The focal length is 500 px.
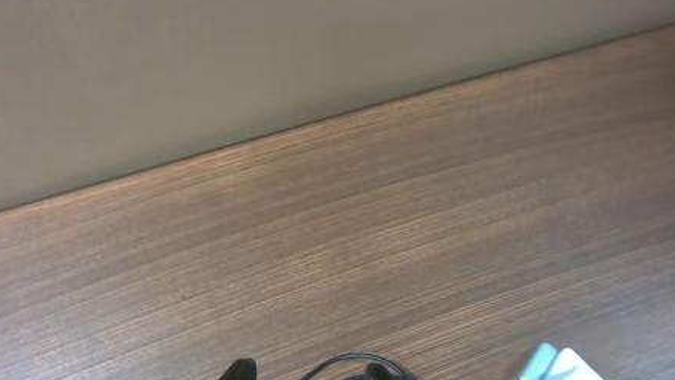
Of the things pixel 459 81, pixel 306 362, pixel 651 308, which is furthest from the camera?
pixel 459 81

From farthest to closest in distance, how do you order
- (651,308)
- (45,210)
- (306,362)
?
1. (45,210)
2. (651,308)
3. (306,362)

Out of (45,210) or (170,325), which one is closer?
(170,325)

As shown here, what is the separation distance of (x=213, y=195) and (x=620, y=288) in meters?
0.382

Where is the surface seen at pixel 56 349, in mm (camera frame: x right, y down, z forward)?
(-238, 135, 406)

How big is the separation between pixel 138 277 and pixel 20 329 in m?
0.106

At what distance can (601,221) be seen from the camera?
1.586 feet

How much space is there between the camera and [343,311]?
43.1cm

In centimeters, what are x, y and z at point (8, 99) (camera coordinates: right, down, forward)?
(-26.1, -7.2, 38.5)

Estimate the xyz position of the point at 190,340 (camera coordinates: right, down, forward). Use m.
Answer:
(-0.124, 0.127, 0.413)

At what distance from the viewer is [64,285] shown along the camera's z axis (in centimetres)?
43.5

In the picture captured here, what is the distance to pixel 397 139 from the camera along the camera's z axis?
0.527 m

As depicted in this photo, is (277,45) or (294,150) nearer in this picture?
(277,45)

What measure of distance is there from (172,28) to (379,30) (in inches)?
7.46

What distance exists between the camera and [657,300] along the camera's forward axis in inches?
17.50

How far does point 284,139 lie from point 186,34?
0.158 meters

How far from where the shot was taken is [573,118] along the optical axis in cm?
54.8

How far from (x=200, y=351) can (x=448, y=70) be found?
38.8 cm

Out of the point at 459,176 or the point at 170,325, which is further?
the point at 459,176

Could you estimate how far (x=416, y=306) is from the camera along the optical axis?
1.428ft

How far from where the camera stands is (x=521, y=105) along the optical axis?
0.555 metres

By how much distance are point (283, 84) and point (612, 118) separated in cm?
35.2

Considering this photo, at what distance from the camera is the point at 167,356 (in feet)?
1.334
